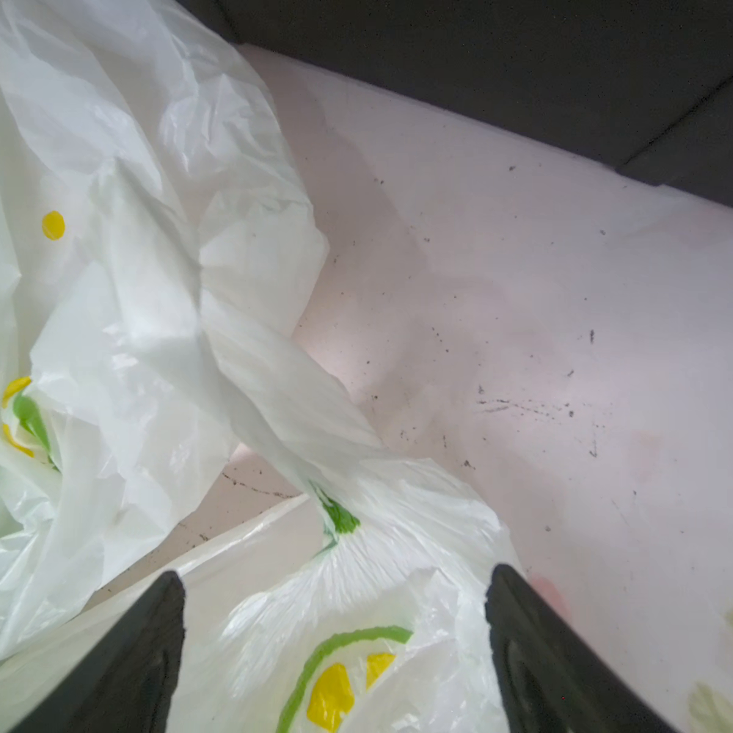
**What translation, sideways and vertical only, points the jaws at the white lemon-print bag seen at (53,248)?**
11 cm left and 5 cm up.

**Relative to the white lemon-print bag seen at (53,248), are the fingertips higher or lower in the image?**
Lower.

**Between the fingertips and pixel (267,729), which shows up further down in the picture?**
Pixel (267,729).

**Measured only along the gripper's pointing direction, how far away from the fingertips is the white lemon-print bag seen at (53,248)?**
10 cm.

